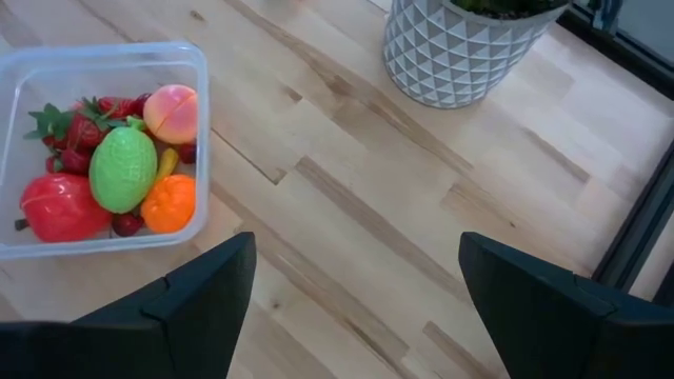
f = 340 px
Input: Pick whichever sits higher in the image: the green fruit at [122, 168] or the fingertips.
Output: The green fruit at [122, 168] is higher in the image.
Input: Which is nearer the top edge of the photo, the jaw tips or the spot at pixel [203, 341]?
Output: The jaw tips are nearer the top of the photo than the spot at pixel [203, 341].
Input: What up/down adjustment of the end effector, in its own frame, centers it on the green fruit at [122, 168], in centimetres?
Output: Move 2.1 centimetres down.
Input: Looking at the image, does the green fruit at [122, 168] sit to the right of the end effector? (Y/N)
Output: N
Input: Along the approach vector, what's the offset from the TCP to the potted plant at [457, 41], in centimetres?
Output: 19.4 centimetres or so.
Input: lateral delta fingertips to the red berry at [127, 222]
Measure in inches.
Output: I'd say 7.3 inches left.
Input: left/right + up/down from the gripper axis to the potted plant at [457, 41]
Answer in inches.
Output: It's 3.3 inches right and 2.8 inches up.
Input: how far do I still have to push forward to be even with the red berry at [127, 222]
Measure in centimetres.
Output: About 16.2 centimetres along the axis.
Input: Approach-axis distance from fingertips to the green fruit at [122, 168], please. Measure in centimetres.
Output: It's 15.0 centimetres.
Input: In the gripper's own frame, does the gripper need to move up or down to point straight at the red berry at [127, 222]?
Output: It's down.
